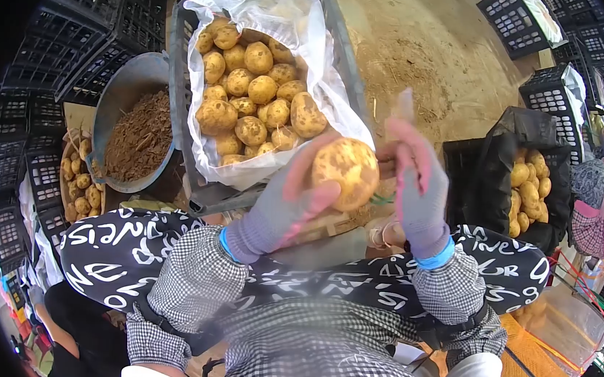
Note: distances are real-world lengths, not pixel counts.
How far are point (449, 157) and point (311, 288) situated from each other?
619 millimetres

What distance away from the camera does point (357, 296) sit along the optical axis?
0.331 m

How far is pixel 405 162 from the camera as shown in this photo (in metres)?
0.226

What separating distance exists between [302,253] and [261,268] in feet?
0.403

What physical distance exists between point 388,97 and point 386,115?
0.062 m

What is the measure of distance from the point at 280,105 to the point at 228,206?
22.2cm

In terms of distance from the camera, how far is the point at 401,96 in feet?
2.013

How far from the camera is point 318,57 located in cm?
34.4

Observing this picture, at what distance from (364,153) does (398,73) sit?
57.1 centimetres

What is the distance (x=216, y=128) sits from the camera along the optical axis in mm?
426

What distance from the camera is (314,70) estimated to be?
1.119 ft

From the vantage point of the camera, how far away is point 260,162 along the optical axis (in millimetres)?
352

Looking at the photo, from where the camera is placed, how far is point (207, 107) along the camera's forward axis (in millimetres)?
394

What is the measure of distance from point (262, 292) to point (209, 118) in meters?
0.335

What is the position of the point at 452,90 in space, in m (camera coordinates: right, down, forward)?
(0.525, -0.362, 0.609)

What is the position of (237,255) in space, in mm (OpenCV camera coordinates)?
(-72, 72, 231)

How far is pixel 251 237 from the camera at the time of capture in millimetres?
227

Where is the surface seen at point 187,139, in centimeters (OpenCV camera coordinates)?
(-21.7, -9.5, 37.5)
